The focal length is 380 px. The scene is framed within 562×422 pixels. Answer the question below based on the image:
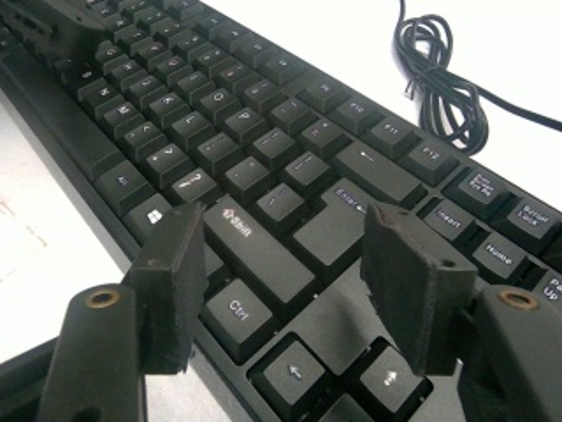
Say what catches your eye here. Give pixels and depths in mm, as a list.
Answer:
- Shift key [257,252]: 130 mm
- Ctrl key [239,312]: 118 mm

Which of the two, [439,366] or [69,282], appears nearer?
[439,366]

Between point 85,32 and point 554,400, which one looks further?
point 85,32

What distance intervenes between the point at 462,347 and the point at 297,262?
0.062 m

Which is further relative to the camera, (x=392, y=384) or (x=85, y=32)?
(x=85, y=32)

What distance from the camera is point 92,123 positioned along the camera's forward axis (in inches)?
6.55

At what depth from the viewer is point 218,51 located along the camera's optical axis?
0.196 metres

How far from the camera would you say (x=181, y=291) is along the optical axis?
0.239 feet

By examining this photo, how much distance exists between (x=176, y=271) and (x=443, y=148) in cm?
12.7

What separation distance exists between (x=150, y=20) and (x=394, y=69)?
14.5 centimetres

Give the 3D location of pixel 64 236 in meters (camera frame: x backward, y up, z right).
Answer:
(-0.153, -0.011, -0.091)

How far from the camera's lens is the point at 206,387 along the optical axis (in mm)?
121

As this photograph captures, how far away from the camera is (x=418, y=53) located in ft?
0.724

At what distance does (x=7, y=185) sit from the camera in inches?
6.60

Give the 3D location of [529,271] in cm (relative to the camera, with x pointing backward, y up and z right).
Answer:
(-13.1, -2.0, 8.1)

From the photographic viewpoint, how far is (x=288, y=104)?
0.172m

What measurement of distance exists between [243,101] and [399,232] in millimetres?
119

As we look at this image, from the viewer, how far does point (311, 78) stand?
0.619 ft
